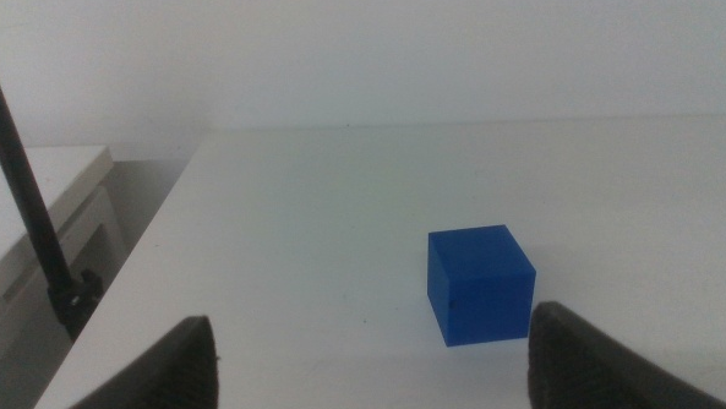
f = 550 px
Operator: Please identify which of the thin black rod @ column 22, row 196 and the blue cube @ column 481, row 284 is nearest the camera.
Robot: the blue cube
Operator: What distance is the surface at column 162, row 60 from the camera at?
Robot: 616 millimetres
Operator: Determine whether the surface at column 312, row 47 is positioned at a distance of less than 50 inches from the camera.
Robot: yes
